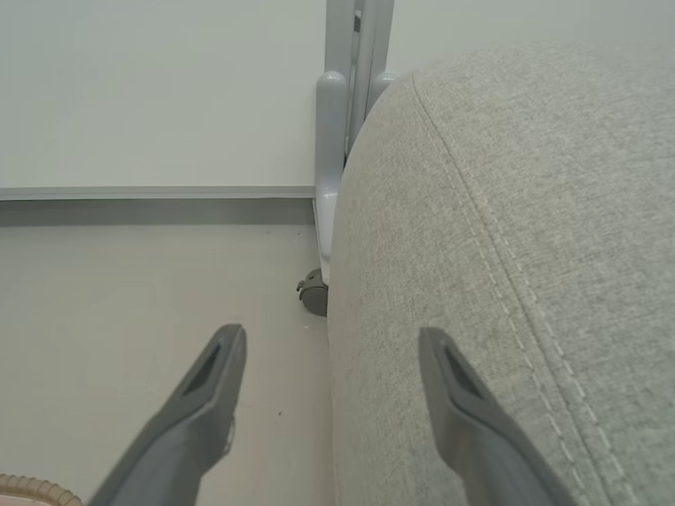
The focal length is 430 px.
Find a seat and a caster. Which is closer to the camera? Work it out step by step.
Seat: at (633, 295), depth ≈ 11.7 cm
Caster: at (314, 295), depth ≈ 55.3 cm
Compare the depths: 11.7 < 55.3
Closer to the camera: seat
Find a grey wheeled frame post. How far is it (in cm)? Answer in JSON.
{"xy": [324, 163], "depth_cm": 61.1}
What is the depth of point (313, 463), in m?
0.429
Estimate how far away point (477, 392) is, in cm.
8.9
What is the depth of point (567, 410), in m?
0.108
